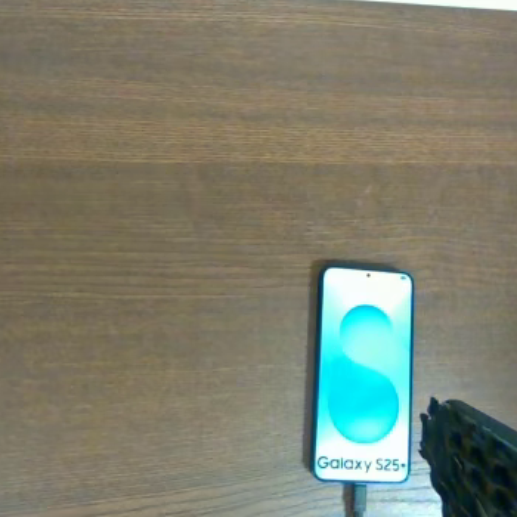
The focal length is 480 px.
Q: Is the slim blue-screened smartphone at (365, 294) left or right of the gripper, and by how much in inches? Round it.
A: 5 inches to the right.
Q: Tell me the along-axis distance from the gripper's tips to the slim blue-screened smartphone at (365, 294). (in inches) Round it.
A: 10 inches.
